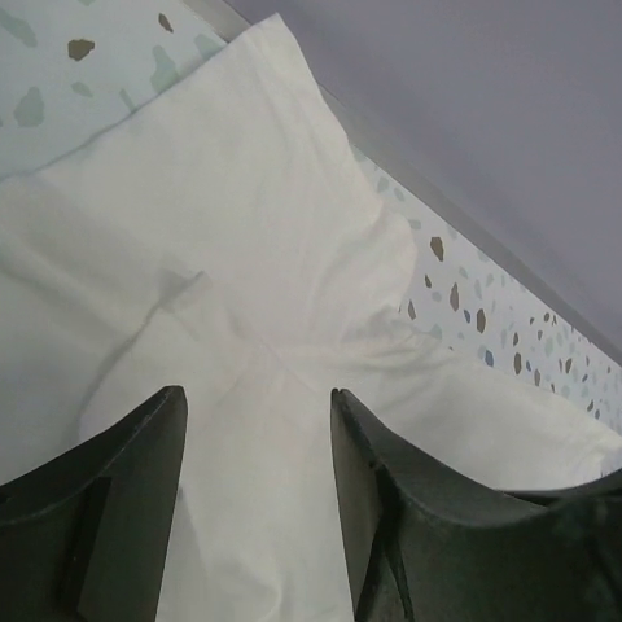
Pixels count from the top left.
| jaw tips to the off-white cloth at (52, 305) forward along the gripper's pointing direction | 5 centimetres |
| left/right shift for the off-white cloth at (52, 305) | left by 8 centimetres |
